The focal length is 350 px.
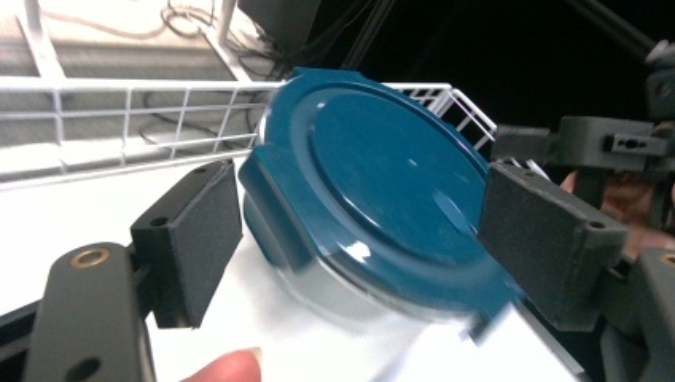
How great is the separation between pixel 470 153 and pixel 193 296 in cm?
18.9

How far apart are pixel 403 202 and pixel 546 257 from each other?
0.072 m

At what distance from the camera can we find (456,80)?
1.330 m

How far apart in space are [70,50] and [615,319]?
182.3 cm

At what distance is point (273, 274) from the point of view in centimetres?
17.7

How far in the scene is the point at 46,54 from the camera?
4.018 feet

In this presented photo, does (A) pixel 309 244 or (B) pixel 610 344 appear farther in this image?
(A) pixel 309 244

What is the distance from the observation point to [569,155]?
0.567 feet

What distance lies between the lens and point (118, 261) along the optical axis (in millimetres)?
65

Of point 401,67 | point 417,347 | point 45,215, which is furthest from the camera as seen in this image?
point 401,67

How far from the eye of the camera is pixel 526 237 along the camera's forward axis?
89 mm

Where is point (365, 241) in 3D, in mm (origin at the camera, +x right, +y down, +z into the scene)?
(11, 19, 128)

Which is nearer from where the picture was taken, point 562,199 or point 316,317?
point 562,199

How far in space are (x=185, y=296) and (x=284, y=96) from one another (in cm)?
11.1

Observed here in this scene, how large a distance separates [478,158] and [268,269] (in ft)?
0.487

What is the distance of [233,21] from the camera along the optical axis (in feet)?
6.914

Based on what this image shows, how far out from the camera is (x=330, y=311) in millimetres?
163

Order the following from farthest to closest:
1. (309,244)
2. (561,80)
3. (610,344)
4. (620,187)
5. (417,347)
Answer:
(561,80) > (620,187) > (417,347) > (309,244) > (610,344)

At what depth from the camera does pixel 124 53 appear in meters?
1.507

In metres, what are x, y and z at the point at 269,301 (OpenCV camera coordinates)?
(-0.032, 0.054, 0.168)

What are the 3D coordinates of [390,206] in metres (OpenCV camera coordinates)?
(0.023, 0.007, 0.145)

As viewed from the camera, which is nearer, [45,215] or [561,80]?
[45,215]

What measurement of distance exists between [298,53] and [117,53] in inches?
32.81
